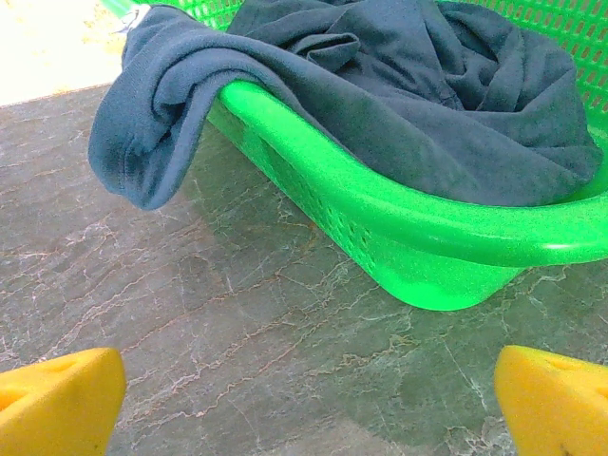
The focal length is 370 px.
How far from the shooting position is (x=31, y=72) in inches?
14.57

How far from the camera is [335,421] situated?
0.147 m

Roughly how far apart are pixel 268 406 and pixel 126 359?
7.2 cm

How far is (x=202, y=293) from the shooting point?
7.63 inches

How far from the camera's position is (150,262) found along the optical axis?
0.691 ft

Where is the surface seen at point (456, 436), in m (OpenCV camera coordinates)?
(0.057, 0.081, 0.140)

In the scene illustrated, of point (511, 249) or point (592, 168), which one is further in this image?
point (592, 168)

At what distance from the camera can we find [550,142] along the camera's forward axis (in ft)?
0.670

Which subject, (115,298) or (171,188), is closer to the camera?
(171,188)

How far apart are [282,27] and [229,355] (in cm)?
25.2

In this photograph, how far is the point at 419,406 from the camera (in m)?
0.148

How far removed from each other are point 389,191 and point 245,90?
6.9 cm

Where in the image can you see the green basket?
[408, 247]

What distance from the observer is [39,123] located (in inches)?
13.00

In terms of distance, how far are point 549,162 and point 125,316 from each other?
0.757ft

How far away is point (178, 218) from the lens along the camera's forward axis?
0.766 ft

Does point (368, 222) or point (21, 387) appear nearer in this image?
point (21, 387)

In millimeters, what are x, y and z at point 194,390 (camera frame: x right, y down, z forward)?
(-49, 72, 160)
